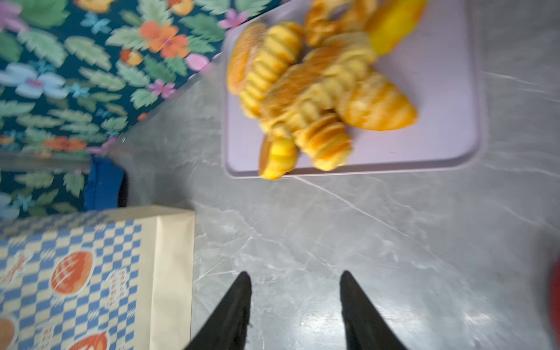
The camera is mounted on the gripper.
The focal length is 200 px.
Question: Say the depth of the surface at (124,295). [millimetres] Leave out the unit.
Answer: 311

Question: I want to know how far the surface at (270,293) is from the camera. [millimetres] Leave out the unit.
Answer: 326

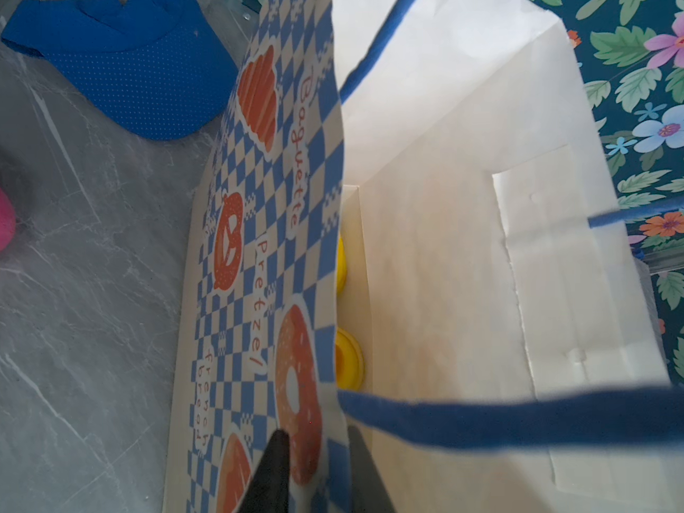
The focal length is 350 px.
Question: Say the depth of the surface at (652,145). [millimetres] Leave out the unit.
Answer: 576

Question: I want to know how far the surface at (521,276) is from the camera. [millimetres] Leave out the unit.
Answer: 187

